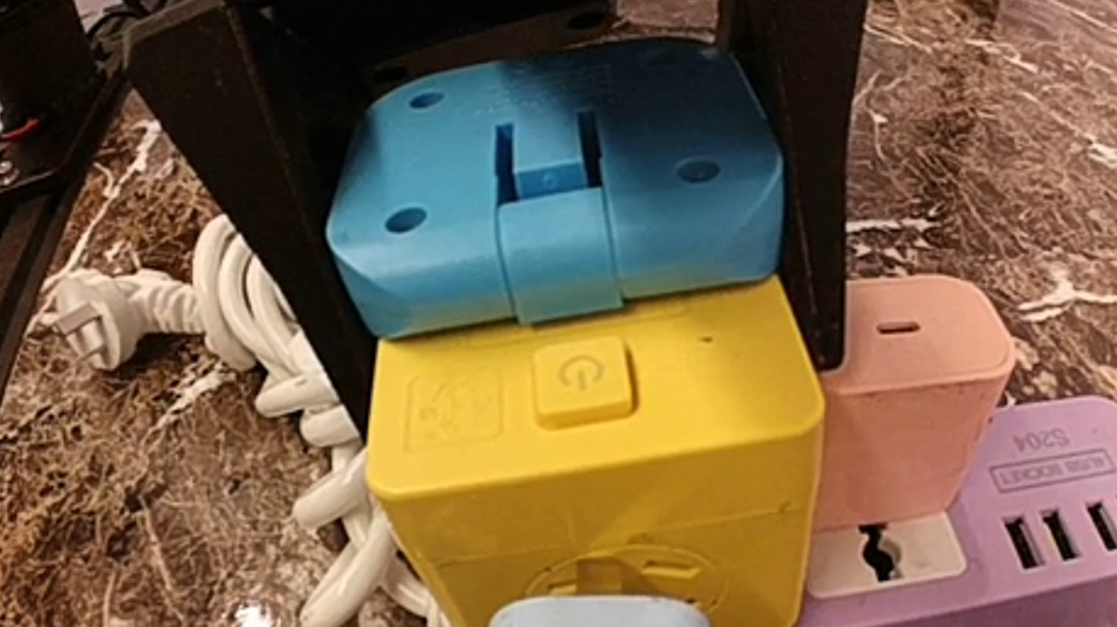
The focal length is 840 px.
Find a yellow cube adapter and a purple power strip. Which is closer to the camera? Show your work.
Yellow cube adapter: at (635, 450), depth ~ 10.0 cm
Purple power strip: at (1069, 518), depth ~ 15.6 cm
Depths: 10.0 < 15.6
Closer to the camera: yellow cube adapter
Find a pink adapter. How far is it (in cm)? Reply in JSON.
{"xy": [910, 396], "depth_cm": 12.9}
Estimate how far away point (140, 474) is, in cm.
21.9
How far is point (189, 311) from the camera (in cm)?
23.8
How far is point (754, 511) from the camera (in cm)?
10.8
